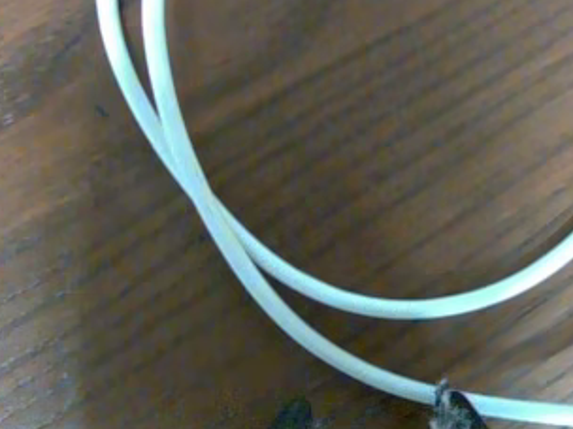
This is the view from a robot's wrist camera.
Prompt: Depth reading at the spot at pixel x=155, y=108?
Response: About 9.7 centimeters.

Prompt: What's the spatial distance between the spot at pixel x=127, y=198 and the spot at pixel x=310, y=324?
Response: My estimate is 3.4 centimeters.

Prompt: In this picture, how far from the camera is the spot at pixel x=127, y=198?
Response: Close to 9.7 centimeters.

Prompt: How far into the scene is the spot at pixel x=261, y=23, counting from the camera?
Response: Estimated at 9.6 centimeters.

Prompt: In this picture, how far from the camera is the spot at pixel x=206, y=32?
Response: 9.7 centimeters.

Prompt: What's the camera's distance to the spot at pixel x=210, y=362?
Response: 9.6 centimeters or so.

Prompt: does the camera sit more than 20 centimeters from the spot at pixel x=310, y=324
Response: no

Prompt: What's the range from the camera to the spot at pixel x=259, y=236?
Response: It's roughly 9.6 centimeters from the lens.

